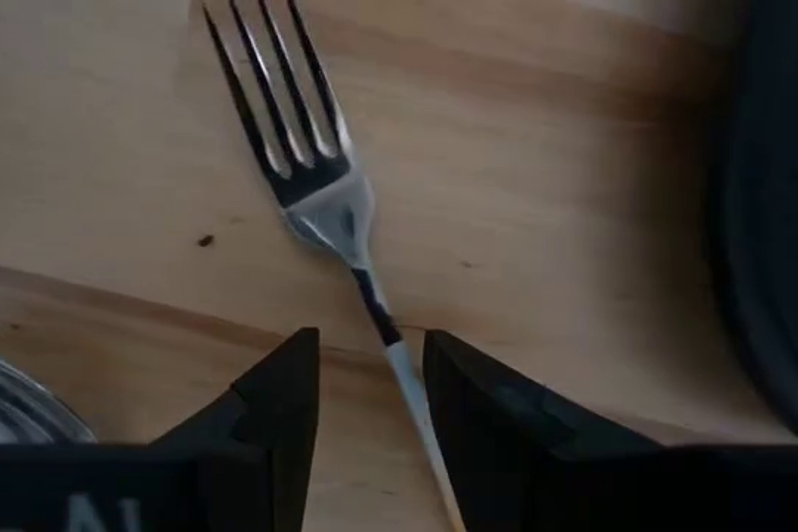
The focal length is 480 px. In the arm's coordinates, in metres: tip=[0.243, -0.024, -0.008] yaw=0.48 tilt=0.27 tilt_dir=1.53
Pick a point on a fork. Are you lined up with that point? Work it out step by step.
Fork: at (324, 194)
Spot straight below the gripper: (377, 354)
Offset right in the image ≈ -0.012 m
Offset up in the image ≈ 0.037 m
Image right, in the arm's axes = (cos(yaw), sin(yaw)) = (cos(0.48), sin(0.48)) = (0.887, 0.462)
Image up, in the arm's axes = (-sin(yaw), cos(yaw)) = (-0.462, 0.887)
Move = offset right × image right + offset up × image up = -0.012 × (0.887, 0.462) + 0.037 × (-0.462, 0.887) = (-0.028, 0.027) m
New position = tip + move = (0.243, -0.024) + (-0.028, 0.027) = (0.215, 0.003) m
Length of the move = √((-0.028)² + 0.027²) = 0.039 m
Lined up (within 0.02 m)? 0.039 ≥ 0.02, so no
